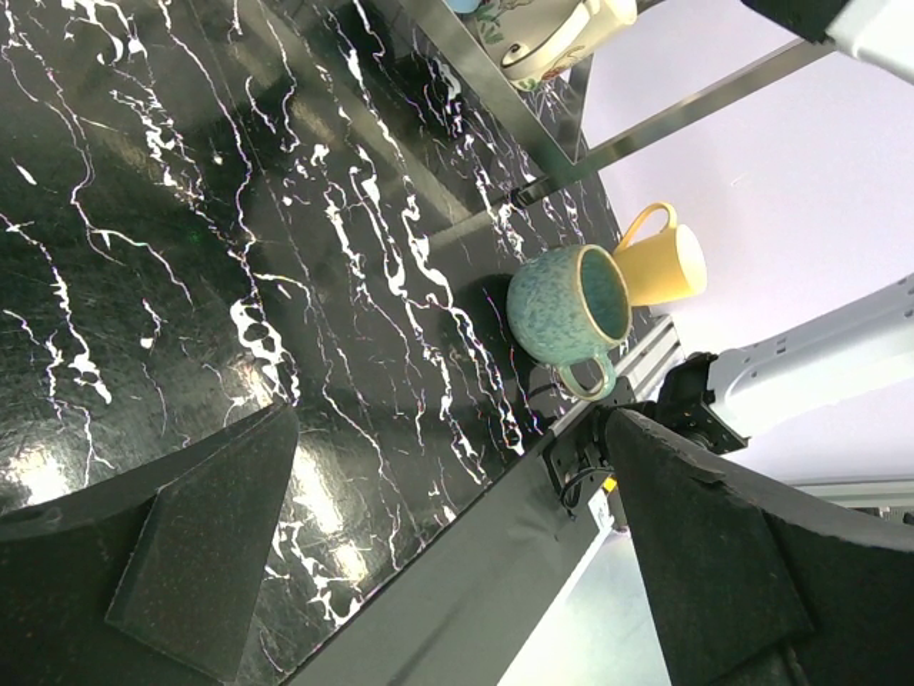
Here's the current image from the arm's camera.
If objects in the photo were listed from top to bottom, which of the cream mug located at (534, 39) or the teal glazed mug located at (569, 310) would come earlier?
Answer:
The cream mug.
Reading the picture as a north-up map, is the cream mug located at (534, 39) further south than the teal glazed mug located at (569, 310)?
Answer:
No.
